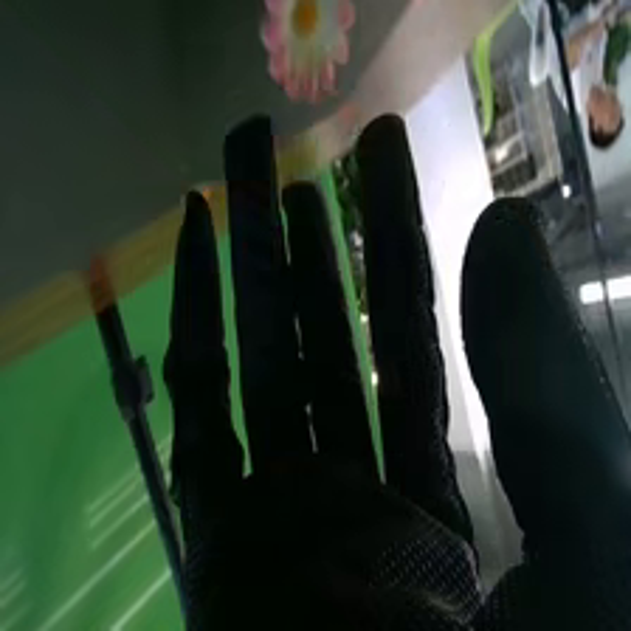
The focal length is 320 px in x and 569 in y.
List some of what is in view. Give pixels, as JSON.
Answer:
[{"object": "pink-and-white flower", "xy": [302, 43]}]

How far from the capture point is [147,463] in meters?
0.345

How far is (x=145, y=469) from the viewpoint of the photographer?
1.136 feet

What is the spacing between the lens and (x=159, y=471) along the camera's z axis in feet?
1.163

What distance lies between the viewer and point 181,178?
0.686ft
